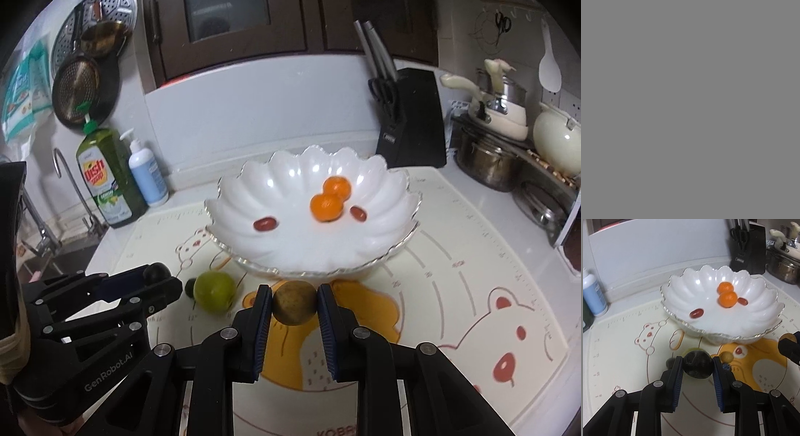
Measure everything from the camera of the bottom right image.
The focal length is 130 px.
The physical width of the dark plum @ [698, 367] comes out to 0.027 m.
The real-world distance between the tabletop @ [619, 352] and the dark plum @ [698, 367] is approximately 0.216 m.
By my estimate, the dark plum @ [698, 367] is 0.106 m from the camera.
